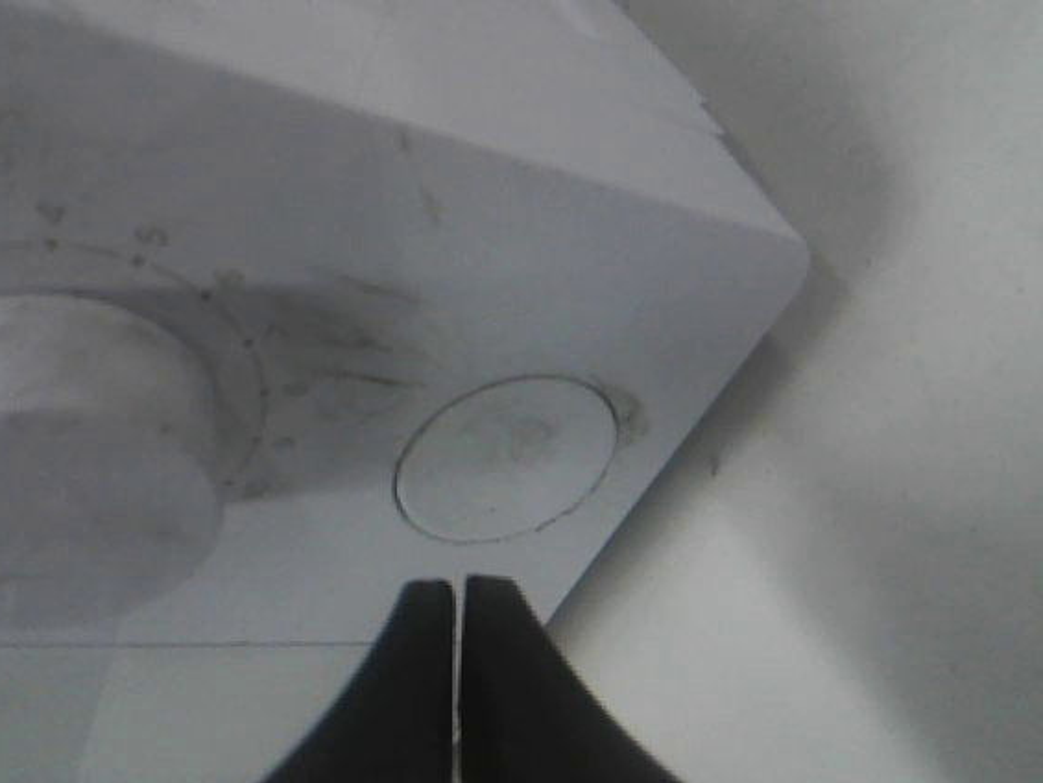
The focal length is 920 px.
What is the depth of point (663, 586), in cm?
17.3
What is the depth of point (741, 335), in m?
0.14
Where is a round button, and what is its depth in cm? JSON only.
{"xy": [508, 460], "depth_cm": 13.9}
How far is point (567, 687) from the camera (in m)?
0.09
